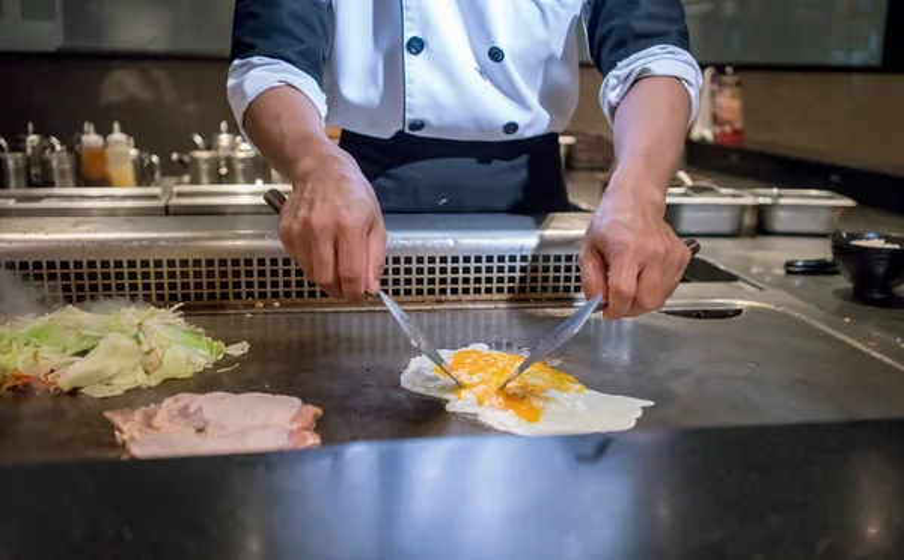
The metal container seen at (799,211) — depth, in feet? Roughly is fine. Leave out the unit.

7

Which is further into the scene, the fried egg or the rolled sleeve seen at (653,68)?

rolled sleeve

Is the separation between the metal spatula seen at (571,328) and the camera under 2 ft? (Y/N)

N

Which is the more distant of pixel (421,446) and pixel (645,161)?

pixel (645,161)

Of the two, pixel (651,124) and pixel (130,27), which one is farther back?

pixel (130,27)

